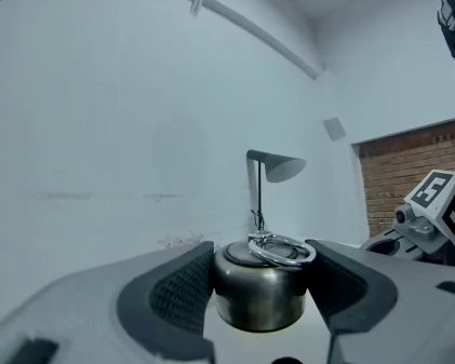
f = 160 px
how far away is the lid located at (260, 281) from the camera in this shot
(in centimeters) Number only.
8.7
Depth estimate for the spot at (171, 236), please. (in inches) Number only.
21.4
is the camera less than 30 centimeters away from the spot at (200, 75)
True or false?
false
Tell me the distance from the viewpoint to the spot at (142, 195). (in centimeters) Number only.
51.2
